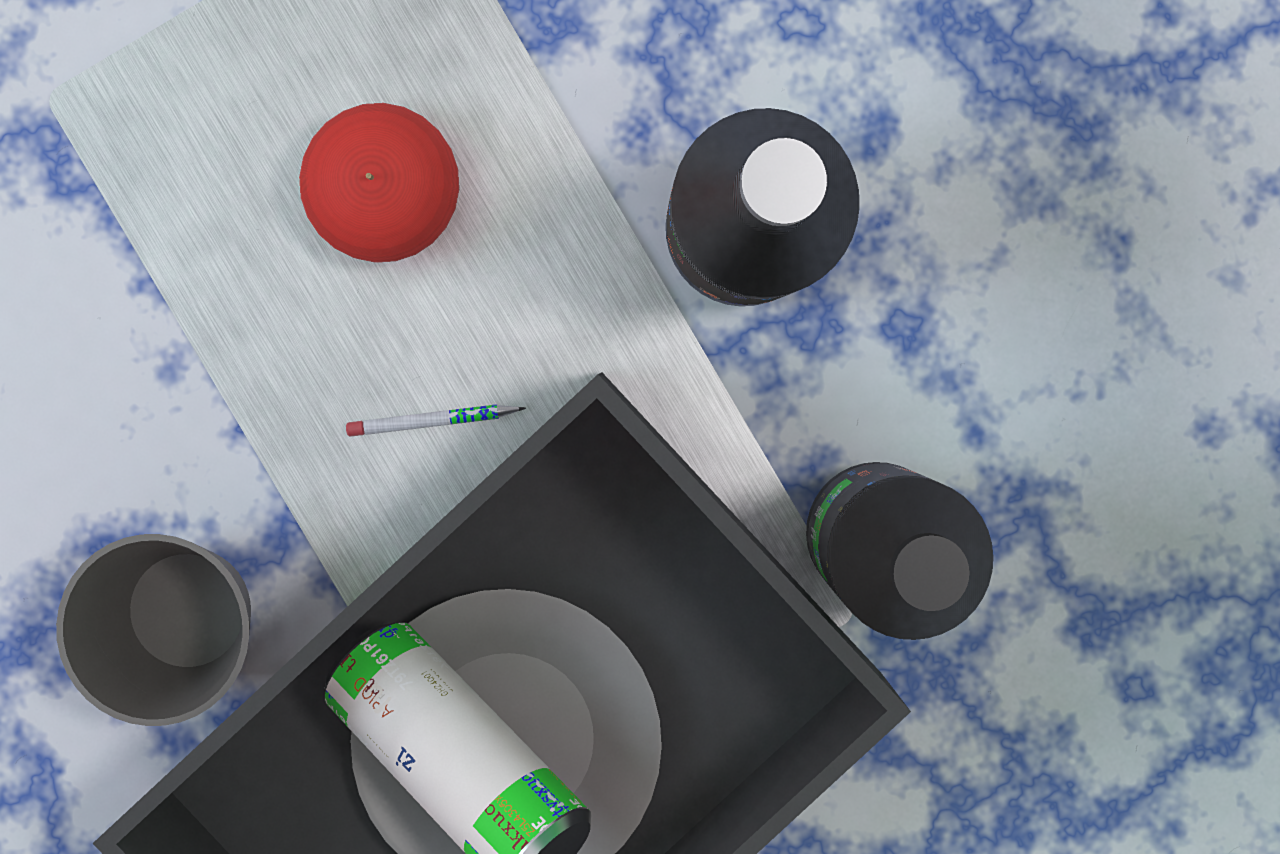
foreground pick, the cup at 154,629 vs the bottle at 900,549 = bottle
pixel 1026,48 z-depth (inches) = 43.2
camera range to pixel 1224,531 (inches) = 43.5
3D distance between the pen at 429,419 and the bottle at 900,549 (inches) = 11.2
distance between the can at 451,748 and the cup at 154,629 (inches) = 7.2
